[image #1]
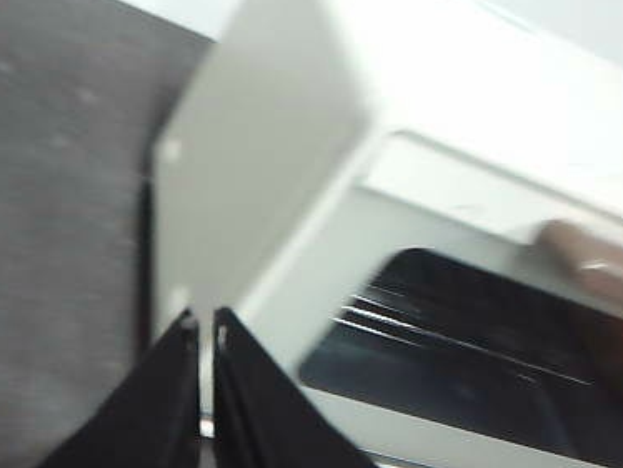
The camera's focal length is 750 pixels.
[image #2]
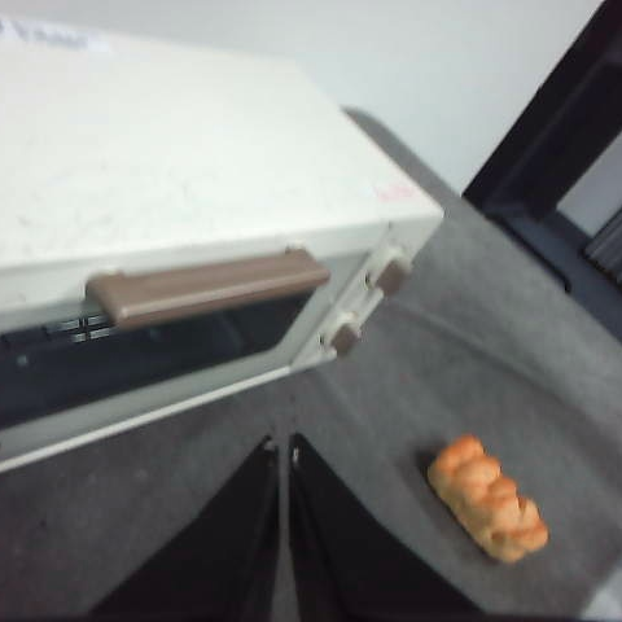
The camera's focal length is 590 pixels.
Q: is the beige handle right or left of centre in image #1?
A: right
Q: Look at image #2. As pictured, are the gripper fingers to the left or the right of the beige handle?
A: right
